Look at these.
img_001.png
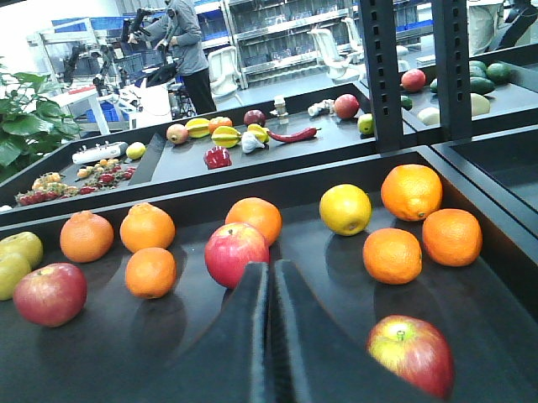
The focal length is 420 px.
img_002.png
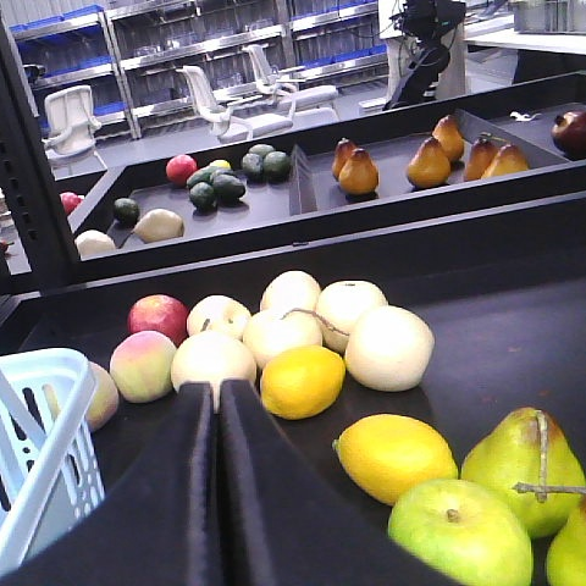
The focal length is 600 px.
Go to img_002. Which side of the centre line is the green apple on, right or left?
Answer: right
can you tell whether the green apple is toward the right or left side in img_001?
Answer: left
